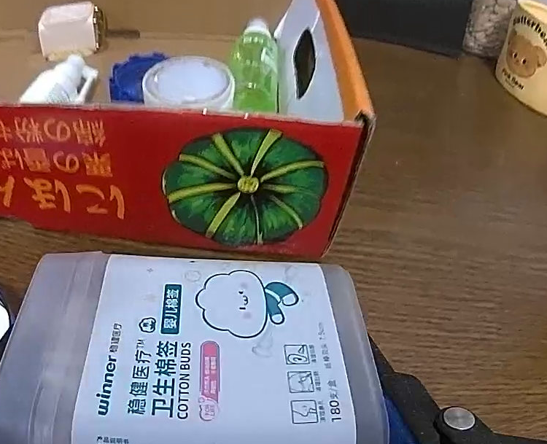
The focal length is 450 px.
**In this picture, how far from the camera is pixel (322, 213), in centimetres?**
roughly 16.9 cm

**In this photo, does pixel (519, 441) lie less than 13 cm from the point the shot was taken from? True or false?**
true

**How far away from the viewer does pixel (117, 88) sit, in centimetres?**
roughly 23.3 cm

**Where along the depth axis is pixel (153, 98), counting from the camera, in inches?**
roughly 7.6 in

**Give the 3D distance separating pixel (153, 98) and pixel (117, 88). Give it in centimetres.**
roughly 5.7 cm

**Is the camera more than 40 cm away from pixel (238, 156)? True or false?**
false

